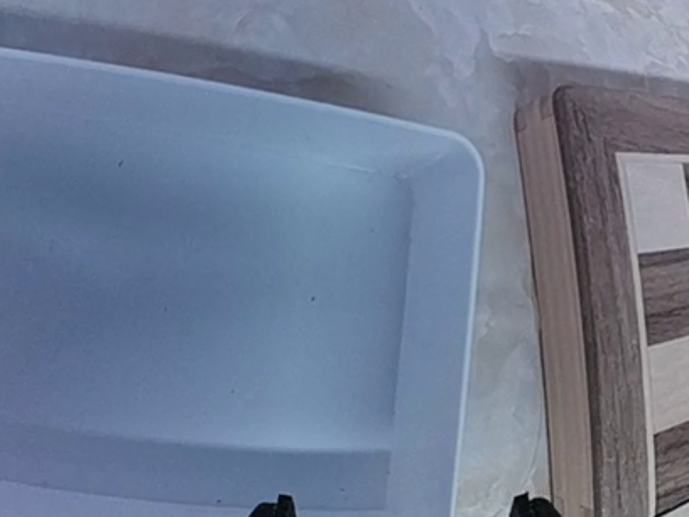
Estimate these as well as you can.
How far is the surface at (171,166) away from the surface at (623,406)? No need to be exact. 6 inches.
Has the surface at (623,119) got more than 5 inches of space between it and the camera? Yes.
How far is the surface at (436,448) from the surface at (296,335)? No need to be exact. 2 inches.
